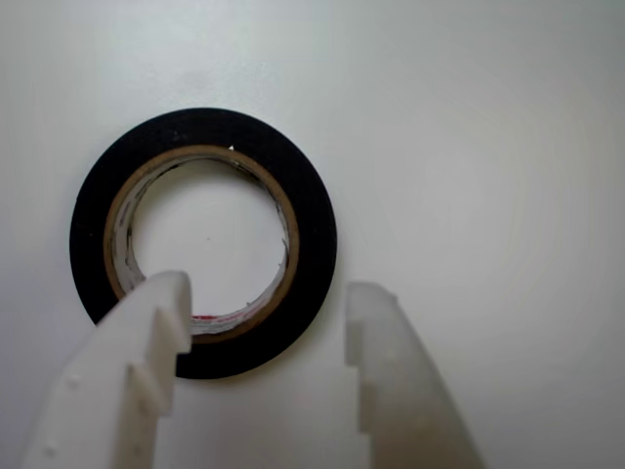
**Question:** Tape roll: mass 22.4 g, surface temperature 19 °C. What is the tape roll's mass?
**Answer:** The tape roll's mass is 22.4 g.

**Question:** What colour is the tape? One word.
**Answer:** Black

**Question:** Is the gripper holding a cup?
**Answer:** No, there's no cup

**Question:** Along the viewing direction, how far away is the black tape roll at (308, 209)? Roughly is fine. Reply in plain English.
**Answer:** The camera sees the black tape roll at (308, 209) at a depth of 13cm.

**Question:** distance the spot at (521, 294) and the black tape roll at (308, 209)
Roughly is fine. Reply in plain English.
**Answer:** The segment joining the spot at (521, 294) and the black tape roll at (308, 209) has a length of 14cm.

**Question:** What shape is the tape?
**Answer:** A round ring

